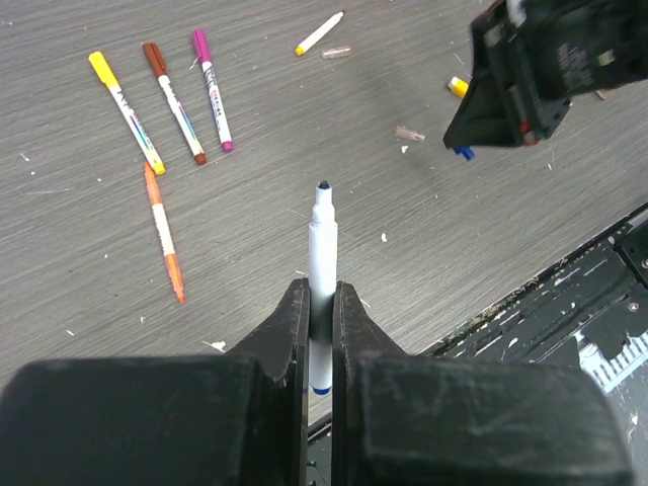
How long is the white pen near 322,228, measured along its longest visible side?
Answer:
Roughly 0.062 m
Work out how far the yellow pen near 97,61 is from the camera's viewpoint.
Answer:
Roughly 0.380 m
What's the range from the camera to the orange pen near 152,184?
Answer:
Roughly 0.365 m
